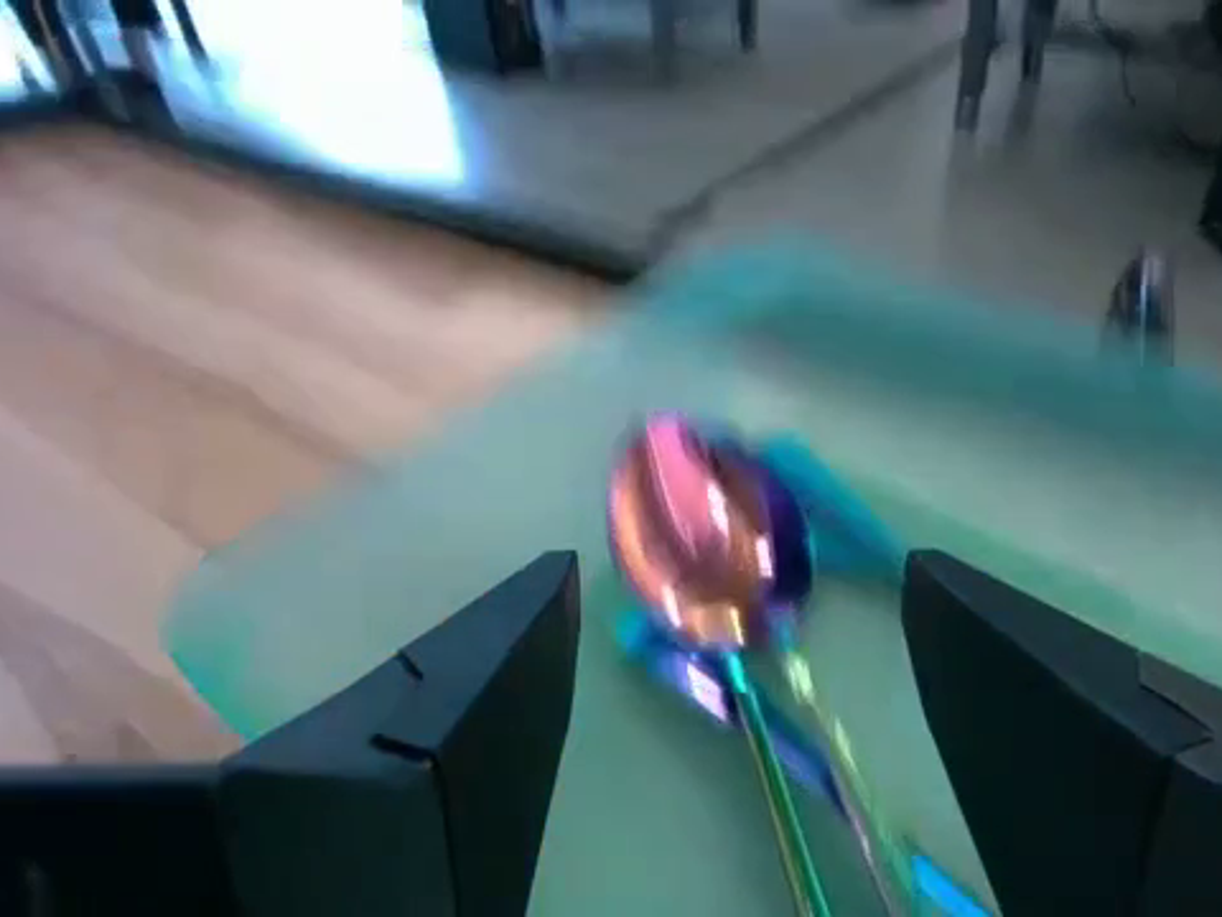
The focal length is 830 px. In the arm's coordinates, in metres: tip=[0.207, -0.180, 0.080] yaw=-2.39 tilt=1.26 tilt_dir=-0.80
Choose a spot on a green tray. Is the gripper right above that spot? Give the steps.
Green tray: pixel (383, 599)
Spot straight below the gripper: (769, 902)
Error right in the image ≈ -0.100 m
Error up in the image ≈ 0.081 m
Image right, in the arm's axes = (cos(yaw), sin(yaw)) = (cos(-2.39), sin(-2.39)) = (-0.731, -0.683)
Image up, in the arm's axes = (-sin(yaw), cos(yaw)) = (0.683, -0.731)
Move = error right × image right + error up × image up = -0.100 × (-0.731, -0.683) + 0.081 × (0.683, -0.731) = (0.128, 0.009) m
Target = tip + move = (0.207, -0.180) + (0.128, 0.009) = (0.335, -0.171) m
Length of the move = √(0.128² + 0.009²) = 0.128 m
Lined up (within 0.02 m)? 0.128 ≥ 0.02, so no
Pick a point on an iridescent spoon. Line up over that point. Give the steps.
Iridescent spoon: pixel (701, 551)
Spot straight below the gripper: (769, 902)
Error right in the image ≈ -0.011 m
Error up in the image ≈ 0.073 m
Image right, in the arm's axes = (cos(yaw), sin(yaw)) = (cos(-2.39), sin(-2.39)) = (-0.731, -0.683)
Image up, in the arm's axes = (-sin(yaw), cos(yaw)) = (0.683, -0.731)
Move = error right × image right + error up × image up = -0.011 × (-0.731, -0.683) + 0.073 × (0.683, -0.731) = (0.058, -0.046) m
Target = tip + move = (0.207, -0.180) + (0.058, -0.046) = (0.265, -0.226) m
Length of the move = √(0.058² + (-0.046)²) = 0.074 m
Lined up already (within 0.02 m)? 0.074 ≥ 0.02, so no
